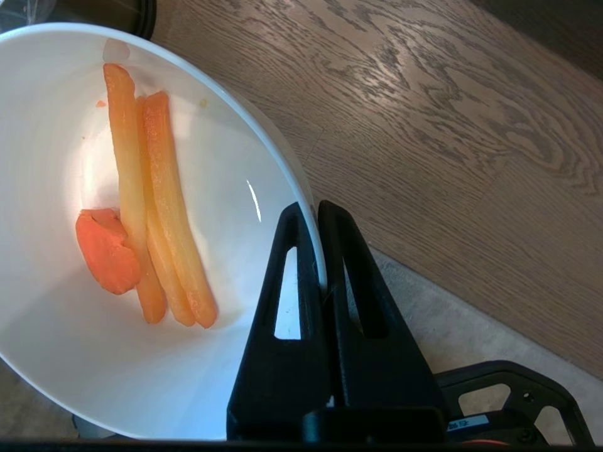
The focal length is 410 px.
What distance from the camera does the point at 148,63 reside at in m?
0.115

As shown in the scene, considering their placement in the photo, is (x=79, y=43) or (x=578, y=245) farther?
(x=578, y=245)

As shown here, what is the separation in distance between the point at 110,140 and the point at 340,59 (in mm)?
620

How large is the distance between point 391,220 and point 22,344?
0.685 metres

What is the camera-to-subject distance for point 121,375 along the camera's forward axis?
139 mm

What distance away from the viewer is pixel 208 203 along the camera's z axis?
0.467 ft

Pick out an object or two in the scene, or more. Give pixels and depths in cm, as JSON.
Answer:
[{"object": "deep glossy white bowl", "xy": [36, 239], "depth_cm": 14.0}]

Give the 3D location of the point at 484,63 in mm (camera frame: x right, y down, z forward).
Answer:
(305, -272, 682)

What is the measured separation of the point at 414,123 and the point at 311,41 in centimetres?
22.7

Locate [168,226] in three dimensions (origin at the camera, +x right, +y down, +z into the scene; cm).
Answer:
(-4.6, 0.0, 13.6)

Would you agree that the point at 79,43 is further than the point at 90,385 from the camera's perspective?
No

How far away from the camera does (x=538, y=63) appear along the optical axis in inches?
26.75

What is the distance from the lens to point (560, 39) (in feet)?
2.195

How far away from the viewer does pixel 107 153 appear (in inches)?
5.61

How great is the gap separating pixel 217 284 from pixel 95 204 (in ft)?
0.184

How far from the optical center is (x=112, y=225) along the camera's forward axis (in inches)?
5.42

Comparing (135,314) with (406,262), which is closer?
(135,314)

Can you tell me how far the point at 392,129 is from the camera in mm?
716
